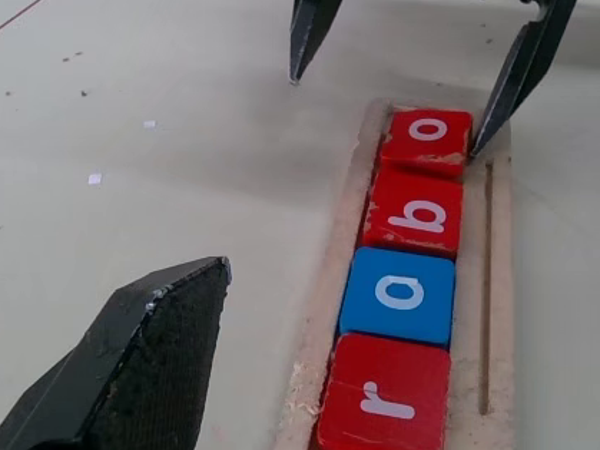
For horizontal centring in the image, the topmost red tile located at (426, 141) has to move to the left.
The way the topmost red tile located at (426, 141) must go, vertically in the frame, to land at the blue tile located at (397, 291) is down.
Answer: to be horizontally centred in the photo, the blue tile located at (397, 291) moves left.
